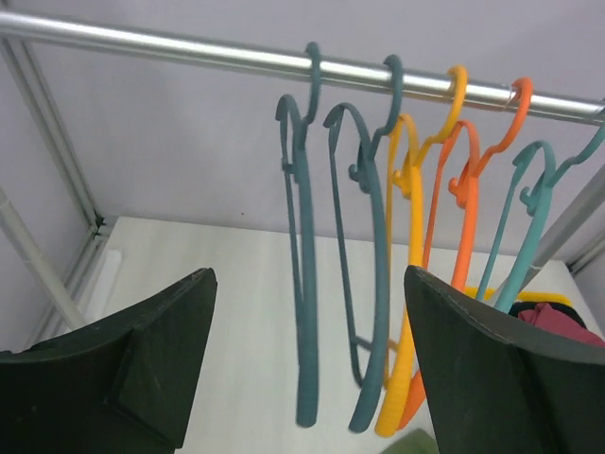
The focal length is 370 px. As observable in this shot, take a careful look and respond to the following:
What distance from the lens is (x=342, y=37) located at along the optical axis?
1.787ft

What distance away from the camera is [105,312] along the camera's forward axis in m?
0.688

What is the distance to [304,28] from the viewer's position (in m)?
0.536

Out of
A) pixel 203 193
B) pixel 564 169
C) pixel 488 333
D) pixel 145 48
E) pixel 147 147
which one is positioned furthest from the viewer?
pixel 203 193

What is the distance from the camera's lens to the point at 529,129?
0.666 metres

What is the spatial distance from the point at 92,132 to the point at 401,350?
69.3 cm

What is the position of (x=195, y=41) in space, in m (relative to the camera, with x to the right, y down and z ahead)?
(-0.074, -0.123, 0.242)

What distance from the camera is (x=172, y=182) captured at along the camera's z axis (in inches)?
30.55

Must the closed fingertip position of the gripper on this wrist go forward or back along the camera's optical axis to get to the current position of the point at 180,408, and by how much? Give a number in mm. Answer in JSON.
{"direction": "back", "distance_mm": 40}

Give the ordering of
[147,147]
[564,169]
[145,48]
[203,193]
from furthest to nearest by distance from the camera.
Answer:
1. [203,193]
2. [147,147]
3. [564,169]
4. [145,48]

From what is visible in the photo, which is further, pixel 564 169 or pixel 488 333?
pixel 564 169

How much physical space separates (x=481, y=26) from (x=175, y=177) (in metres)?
0.609

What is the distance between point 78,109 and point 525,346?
0.775 meters

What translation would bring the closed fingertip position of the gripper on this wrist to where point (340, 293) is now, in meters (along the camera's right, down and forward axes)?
(0.070, 0.121, 0.637)

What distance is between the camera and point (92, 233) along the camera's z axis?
0.827 metres

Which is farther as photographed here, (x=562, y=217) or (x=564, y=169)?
(x=562, y=217)

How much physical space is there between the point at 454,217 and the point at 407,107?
0.321 metres

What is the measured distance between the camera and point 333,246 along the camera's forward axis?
0.869 m

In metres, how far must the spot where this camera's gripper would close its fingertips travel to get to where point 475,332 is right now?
0.075

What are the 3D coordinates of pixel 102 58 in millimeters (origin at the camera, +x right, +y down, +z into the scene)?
(-330, -273, 588)

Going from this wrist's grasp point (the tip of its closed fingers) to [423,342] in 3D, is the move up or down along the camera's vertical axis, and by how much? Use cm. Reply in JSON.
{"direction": "down", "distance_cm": 2.0}

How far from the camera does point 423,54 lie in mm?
562

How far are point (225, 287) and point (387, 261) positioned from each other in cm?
54.8

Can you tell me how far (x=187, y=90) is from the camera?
626 millimetres

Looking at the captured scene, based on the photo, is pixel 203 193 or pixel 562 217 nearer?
pixel 562 217

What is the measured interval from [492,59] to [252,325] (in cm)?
61.4

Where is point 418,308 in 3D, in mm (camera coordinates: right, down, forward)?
(39, 29, 130)
